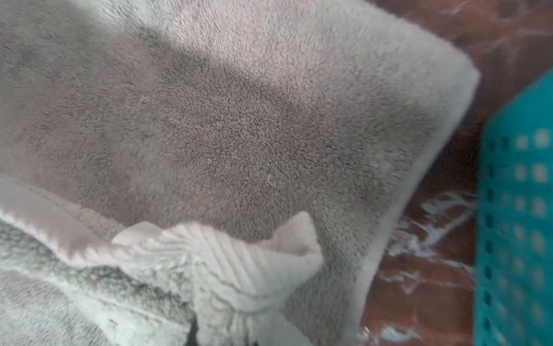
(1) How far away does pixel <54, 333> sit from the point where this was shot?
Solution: 17.4 cm.
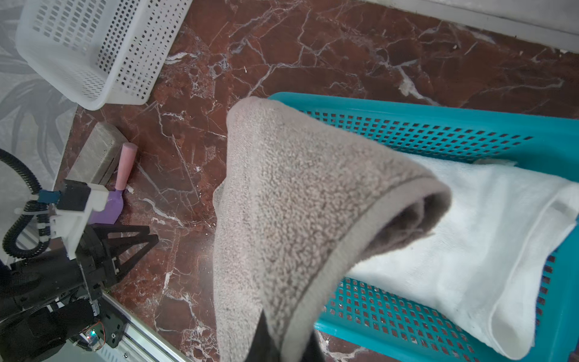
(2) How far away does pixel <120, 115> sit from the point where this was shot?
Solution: 46.2 cm.
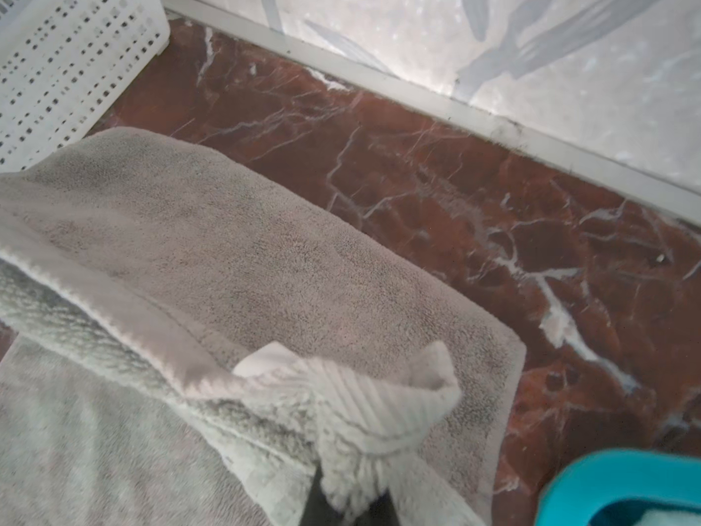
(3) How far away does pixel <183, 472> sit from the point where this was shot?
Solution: 23.6 cm.
